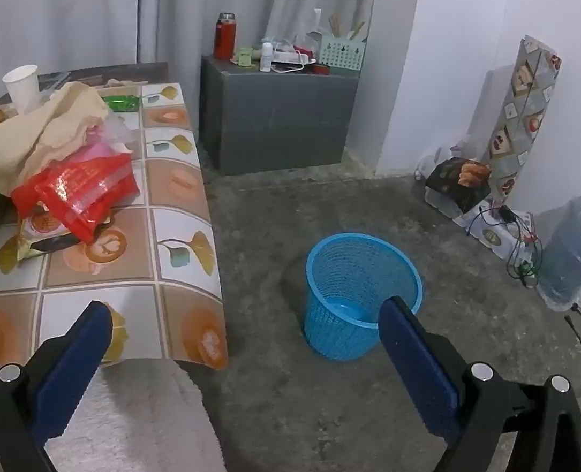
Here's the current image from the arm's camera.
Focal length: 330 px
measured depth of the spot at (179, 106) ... 53.0 centimetres.
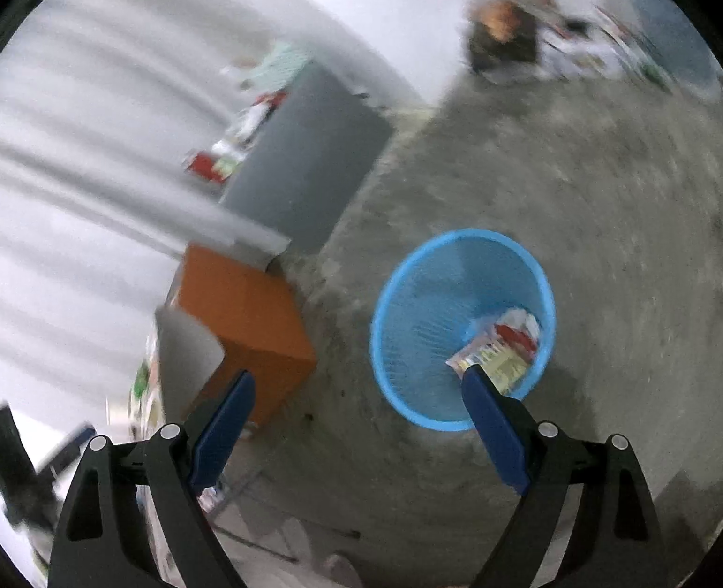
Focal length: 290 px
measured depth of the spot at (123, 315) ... 98.0 centimetres.
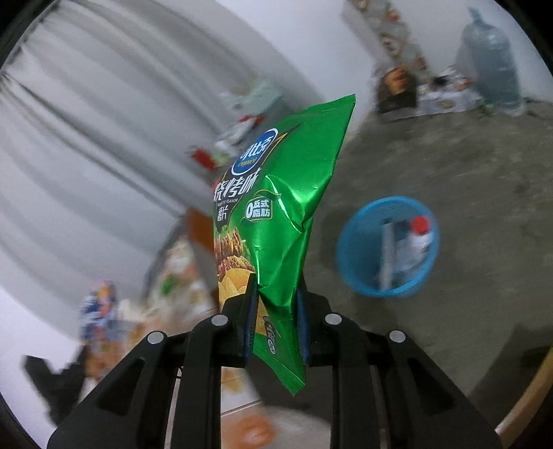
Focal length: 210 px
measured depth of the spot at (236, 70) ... 106.7 centimetres.
